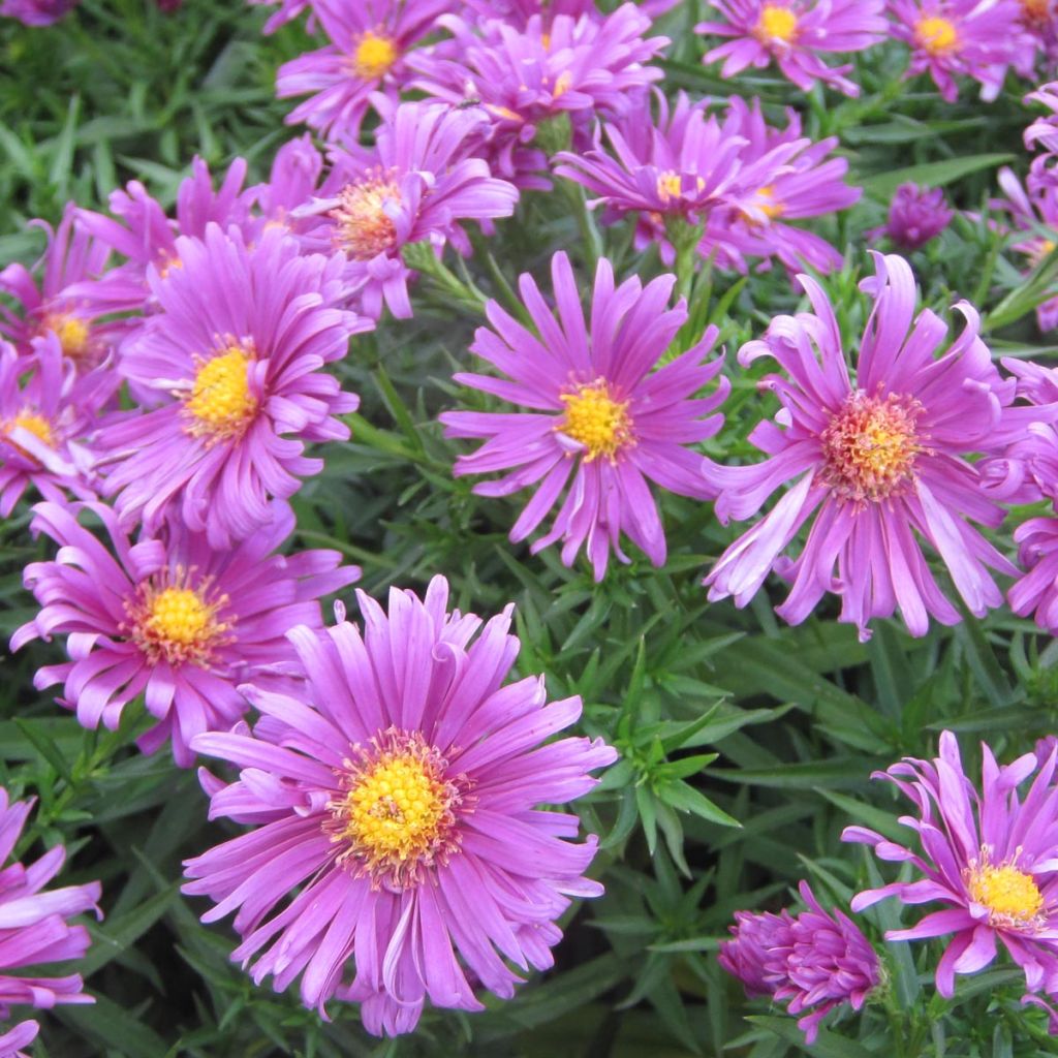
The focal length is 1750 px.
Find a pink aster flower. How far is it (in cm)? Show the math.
Location: (400, 814)
Edges: (320, 1012), (467, 615)
Size in the image = √((467 - 320)² + (1012 - 615)²) = 423 px
True size ≈ 3.6 cm
Distance from the camera = focal length · true size / size in the image = 1750 · 3.6 / 423 = 14.9 cm
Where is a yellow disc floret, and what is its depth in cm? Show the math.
Location: (396, 808)
Edges: (385, 880), (404, 733)
Size in the image = √((404 - 385)² + (880 - 733)²) = 148 px
True size ≈ 1.3 cm
Distance from the camera = focal length · true size / size in the image = 1750 · 1.3 / 148 = 15.4 cm
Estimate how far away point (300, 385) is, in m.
0.165
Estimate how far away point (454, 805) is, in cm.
15.3
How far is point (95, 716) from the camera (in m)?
0.162
